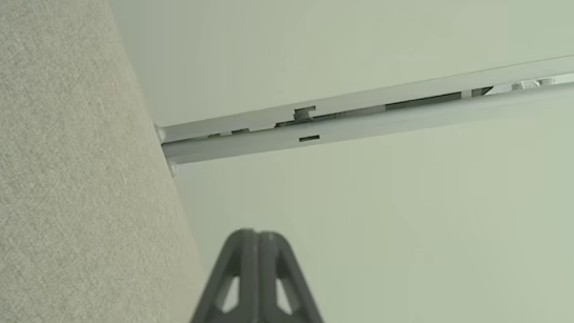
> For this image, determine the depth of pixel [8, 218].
22.8cm.
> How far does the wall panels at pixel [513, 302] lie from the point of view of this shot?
It's roughly 101.7cm from the lens.
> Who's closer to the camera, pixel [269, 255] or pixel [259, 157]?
Pixel [269, 255] is closer to the camera.
